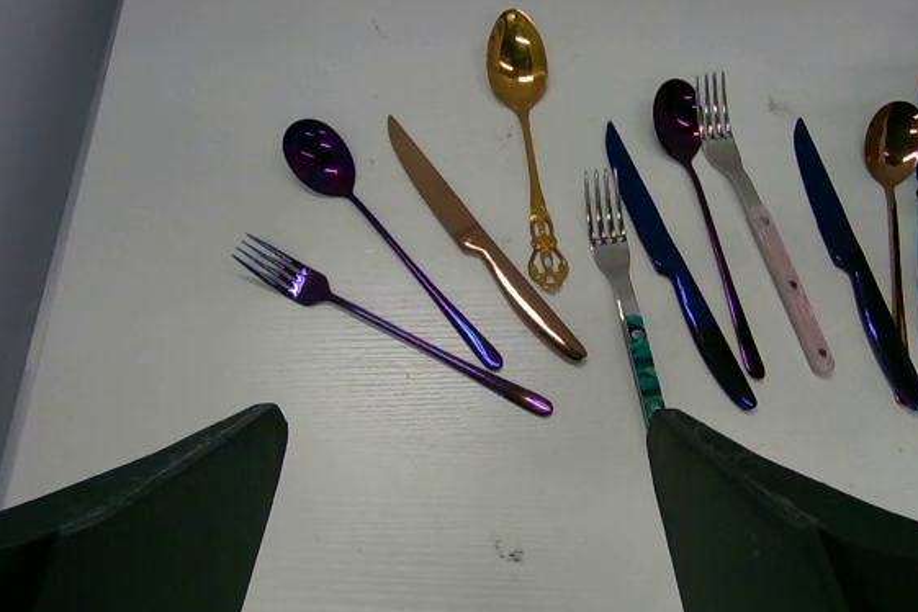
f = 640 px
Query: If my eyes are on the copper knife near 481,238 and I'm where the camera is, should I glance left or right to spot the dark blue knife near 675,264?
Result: right
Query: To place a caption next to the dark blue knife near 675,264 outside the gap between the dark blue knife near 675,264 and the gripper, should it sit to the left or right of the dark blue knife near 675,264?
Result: right
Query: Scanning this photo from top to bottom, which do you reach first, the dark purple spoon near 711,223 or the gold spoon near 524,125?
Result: the gold spoon
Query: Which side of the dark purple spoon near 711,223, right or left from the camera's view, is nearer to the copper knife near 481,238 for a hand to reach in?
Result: left
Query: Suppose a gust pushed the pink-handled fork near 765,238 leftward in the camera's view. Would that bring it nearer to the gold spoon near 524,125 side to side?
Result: yes
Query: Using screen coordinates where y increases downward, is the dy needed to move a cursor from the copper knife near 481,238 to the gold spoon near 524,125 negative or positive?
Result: negative
